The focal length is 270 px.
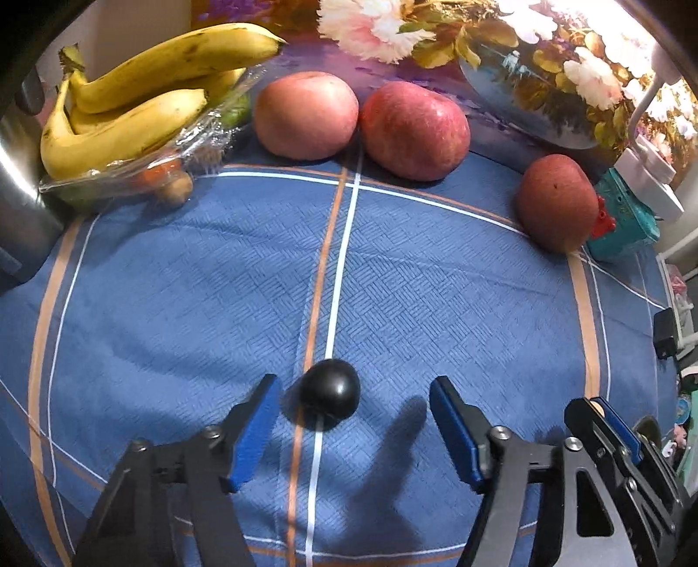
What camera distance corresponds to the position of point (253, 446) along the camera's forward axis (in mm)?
76

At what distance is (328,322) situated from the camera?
0.136 meters

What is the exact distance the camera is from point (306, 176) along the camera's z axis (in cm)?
16.2

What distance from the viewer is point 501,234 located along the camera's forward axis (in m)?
0.172

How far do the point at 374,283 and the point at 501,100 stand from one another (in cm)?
20.1

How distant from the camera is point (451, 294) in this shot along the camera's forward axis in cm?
14.9

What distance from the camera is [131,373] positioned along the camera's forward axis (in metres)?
0.108

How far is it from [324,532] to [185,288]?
15.1 centimetres

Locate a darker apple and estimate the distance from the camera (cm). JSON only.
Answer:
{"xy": [554, 205], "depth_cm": 14.2}

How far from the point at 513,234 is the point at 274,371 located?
191 millimetres

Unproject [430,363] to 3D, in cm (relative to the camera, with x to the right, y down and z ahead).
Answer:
(4.1, 3.0, 13.5)

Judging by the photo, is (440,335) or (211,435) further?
(440,335)

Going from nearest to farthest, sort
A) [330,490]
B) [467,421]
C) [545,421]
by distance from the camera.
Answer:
[467,421] < [330,490] < [545,421]

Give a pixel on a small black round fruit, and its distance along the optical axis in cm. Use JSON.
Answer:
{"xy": [330, 394], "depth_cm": 10.7}

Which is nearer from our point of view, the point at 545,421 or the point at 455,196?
the point at 545,421

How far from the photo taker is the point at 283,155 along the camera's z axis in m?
0.157

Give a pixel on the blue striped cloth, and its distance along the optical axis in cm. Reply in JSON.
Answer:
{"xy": [218, 284], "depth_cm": 13.3}

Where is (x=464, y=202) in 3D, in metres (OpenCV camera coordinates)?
(0.083, -0.078, 0.177)

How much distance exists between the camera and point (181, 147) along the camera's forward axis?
9.9 centimetres

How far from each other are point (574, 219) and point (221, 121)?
0.247 m
